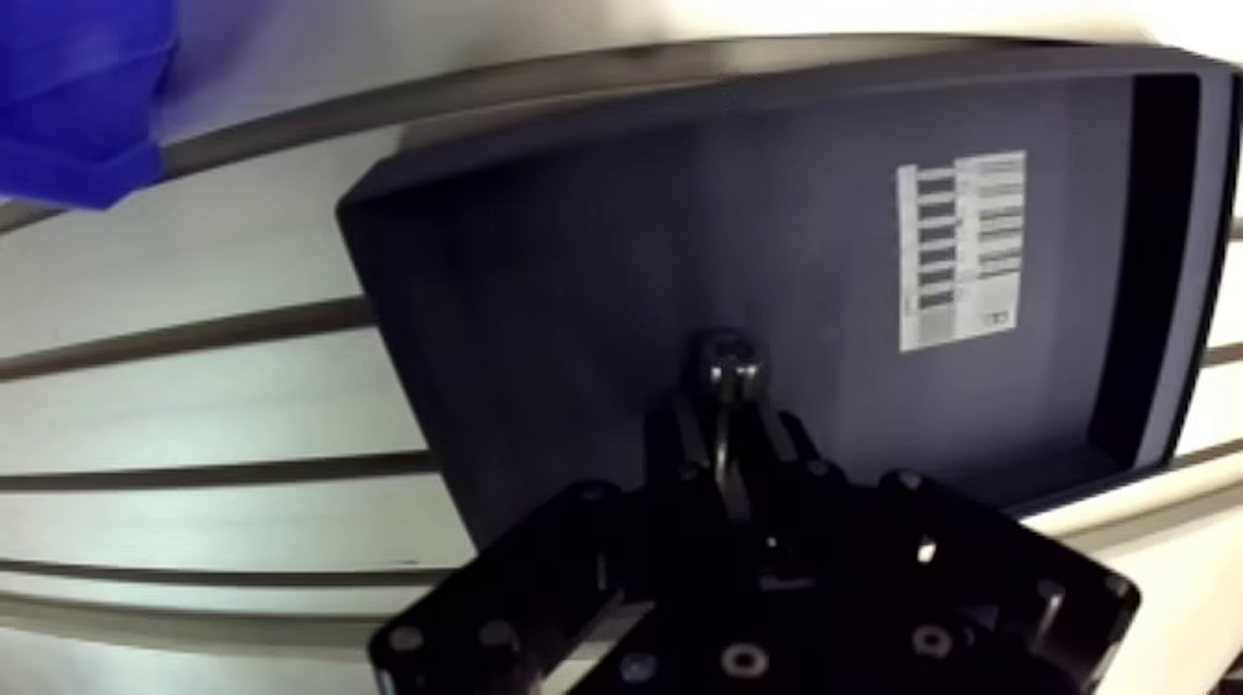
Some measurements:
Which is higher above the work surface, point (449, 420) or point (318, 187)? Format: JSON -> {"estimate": "point (449, 420)"}
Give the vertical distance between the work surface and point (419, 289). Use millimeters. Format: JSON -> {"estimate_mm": 18}
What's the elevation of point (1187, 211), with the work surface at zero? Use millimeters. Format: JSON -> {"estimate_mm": 28}
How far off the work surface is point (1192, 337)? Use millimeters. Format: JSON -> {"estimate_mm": 30}
